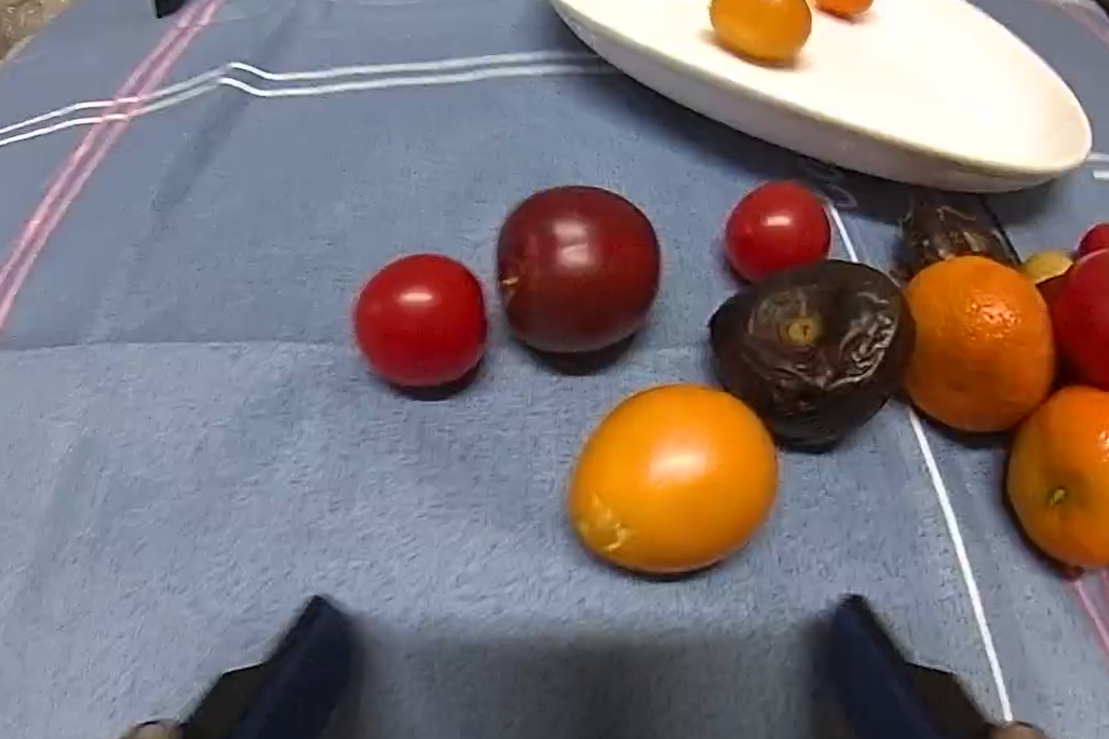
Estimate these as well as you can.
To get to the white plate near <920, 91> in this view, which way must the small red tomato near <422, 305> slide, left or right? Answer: right
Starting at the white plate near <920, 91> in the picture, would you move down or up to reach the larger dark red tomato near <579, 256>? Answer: down
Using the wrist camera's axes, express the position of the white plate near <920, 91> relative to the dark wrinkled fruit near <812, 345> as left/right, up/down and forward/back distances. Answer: right 10.6 cm, up 13.8 cm and forward 11.3 cm
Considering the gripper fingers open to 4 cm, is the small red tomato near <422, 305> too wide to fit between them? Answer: no
